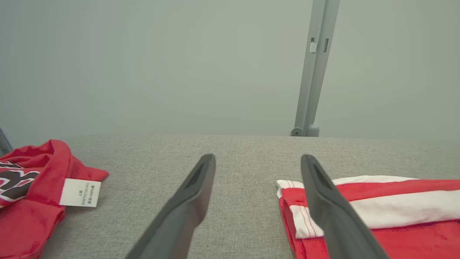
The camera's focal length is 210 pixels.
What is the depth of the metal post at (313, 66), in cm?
64.0
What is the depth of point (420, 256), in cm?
16.6
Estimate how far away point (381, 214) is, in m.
0.187
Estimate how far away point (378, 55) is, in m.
0.597
